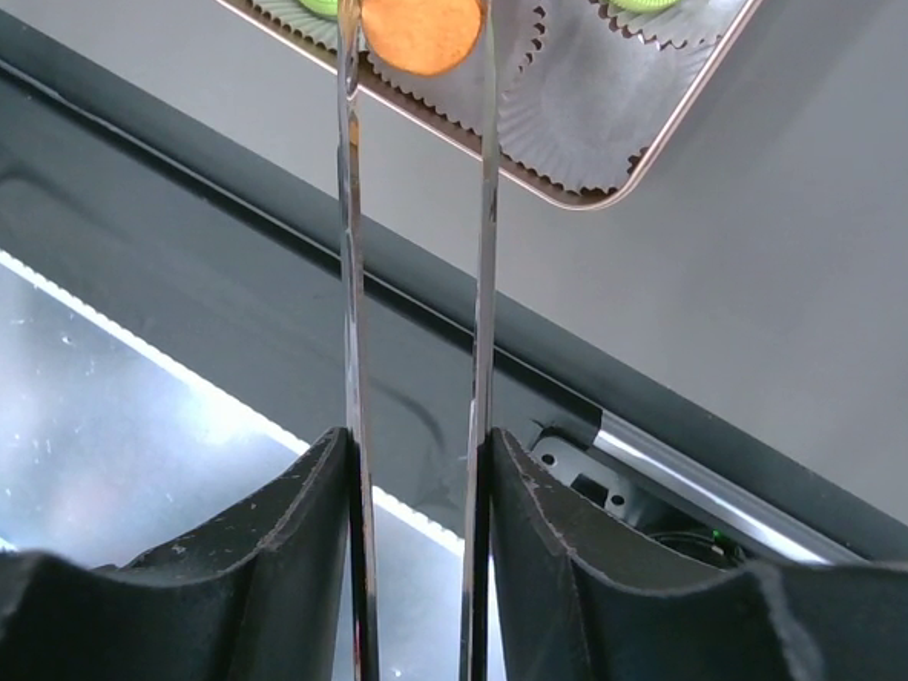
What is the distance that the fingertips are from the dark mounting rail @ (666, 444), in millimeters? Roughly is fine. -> Looks like 200 millimetres.
